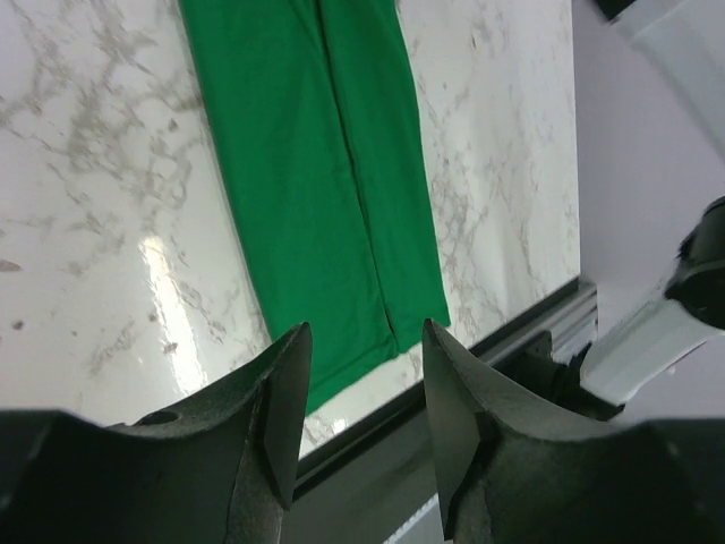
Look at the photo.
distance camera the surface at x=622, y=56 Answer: 699 millimetres
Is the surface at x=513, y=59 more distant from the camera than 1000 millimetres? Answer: no
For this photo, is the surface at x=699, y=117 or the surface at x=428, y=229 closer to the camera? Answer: the surface at x=699, y=117
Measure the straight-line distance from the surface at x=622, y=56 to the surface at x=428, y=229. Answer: 510 millimetres
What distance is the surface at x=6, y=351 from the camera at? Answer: 244 millimetres
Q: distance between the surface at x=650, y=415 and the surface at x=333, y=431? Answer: 686 millimetres
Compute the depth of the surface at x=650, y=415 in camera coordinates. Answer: 808 millimetres
